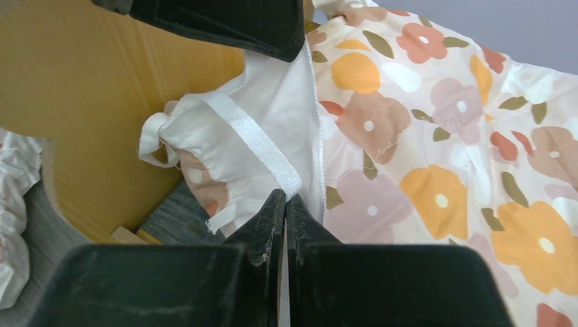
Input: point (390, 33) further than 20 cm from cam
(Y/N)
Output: Y
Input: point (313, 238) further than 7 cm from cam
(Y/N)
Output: Y
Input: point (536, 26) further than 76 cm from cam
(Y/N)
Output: N
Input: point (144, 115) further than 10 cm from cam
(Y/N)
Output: Y
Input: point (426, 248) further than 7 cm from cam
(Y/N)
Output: N
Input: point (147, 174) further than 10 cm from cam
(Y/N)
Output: Y
